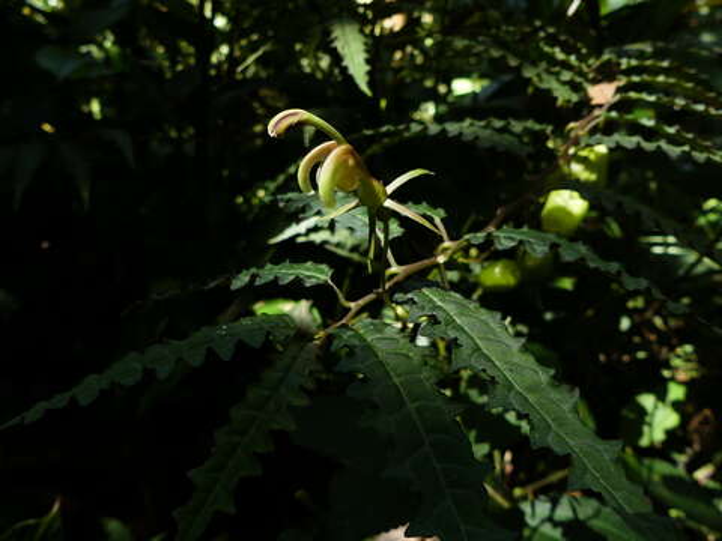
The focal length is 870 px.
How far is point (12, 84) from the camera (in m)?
0.406
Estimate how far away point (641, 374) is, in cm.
40.4
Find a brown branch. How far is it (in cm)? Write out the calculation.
Position in the image: (491, 226)
Edge pixels: (322, 340), (614, 99)
Size in pixels = sqrt((614 - 322)^2 + (340 - 99)^2) = 379 px
True size ≈ 14.3 cm
Distance from the camera = focal length * true size / size in pixels = 870 * 14.3 / 379 = 32.8 cm
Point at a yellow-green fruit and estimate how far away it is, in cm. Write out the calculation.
Position in the image: (563, 212)
Edge pixels: (545, 230), (579, 196)
Size in pixels = sqrt((579 - 545)^2 + (230 - 196)^2) = 48 px
True size ≈ 1.9 cm
Distance from the camera = focal length * true size / size in pixels = 870 * 1.9 / 48 = 34.4 cm
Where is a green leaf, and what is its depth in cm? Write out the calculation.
Position in the image: (527, 394)
Edge pixels: (424, 289), (644, 511)
Size in pixels = sqrt((644 - 424)^2 + (511 - 289)^2) = 313 px
True size ≈ 8.7 cm
Distance from the camera = focal length * true size / size in pixels = 870 * 8.7 / 313 = 24.2 cm
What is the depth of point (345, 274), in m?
0.406
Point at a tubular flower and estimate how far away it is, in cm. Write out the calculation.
Position in the image: (342, 170)
Edge pixels: (271, 119), (439, 235)
Size in pixels = sqrt((439 - 271)^2 + (235 - 119)^2) = 204 px
True size ≈ 5.8 cm
Distance from the camera = focal length * true size / size in pixels = 870 * 5.8 / 204 = 24.7 cm
